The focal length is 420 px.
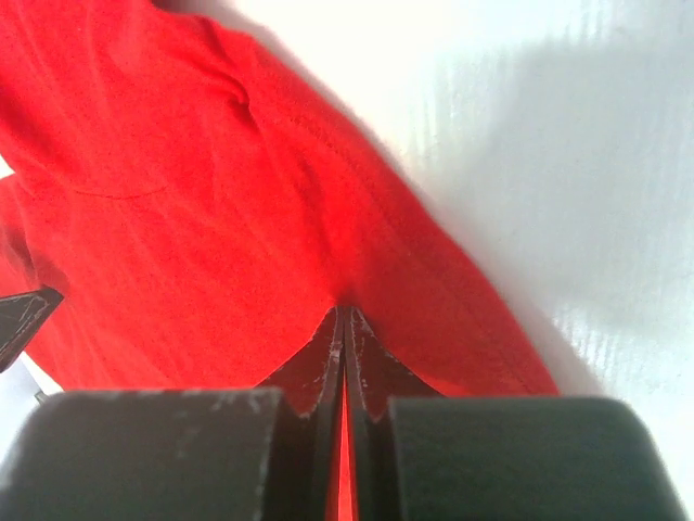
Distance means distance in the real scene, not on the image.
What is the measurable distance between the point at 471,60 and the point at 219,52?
7.2 centimetres

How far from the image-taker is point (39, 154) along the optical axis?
21.9cm

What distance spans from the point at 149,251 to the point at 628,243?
20.2cm

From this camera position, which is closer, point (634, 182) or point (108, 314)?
point (634, 182)

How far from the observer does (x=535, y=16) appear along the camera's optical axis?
0.268ft

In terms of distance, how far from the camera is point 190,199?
0.166 metres

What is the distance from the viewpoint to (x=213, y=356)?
0.757ft

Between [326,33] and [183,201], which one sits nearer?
[326,33]

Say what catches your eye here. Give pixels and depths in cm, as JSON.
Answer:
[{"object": "red cloth", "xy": [196, 217], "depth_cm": 17.2}]

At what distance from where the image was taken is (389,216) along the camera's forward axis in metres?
0.118

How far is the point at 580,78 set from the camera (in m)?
0.082

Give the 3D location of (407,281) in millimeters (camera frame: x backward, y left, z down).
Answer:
(-125, -17, 5)

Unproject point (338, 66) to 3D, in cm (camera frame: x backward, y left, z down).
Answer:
(-11.0, 0.2, -5.2)

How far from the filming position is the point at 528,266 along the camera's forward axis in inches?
4.20

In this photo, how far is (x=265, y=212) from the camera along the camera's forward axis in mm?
142

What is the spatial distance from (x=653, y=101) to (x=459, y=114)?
3.8 cm

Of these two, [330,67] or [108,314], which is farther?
[108,314]

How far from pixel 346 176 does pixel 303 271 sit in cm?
4.3
